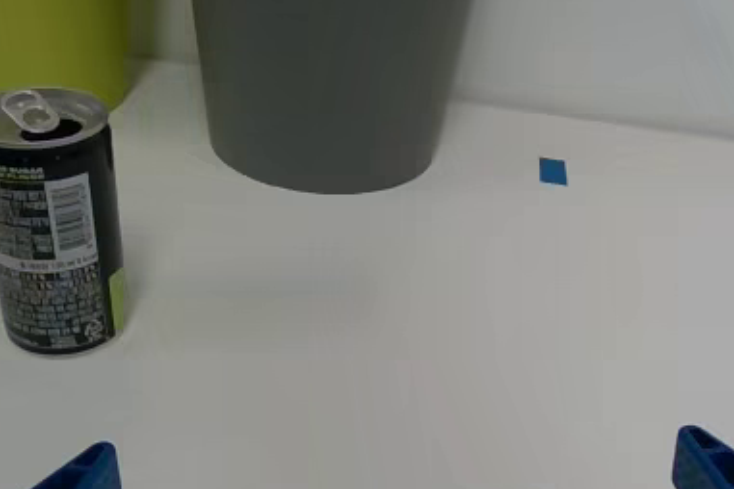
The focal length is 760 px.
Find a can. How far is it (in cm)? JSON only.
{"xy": [47, 222], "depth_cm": 28.5}
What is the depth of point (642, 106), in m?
0.613
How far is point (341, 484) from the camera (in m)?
0.286
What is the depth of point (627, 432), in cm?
32.6
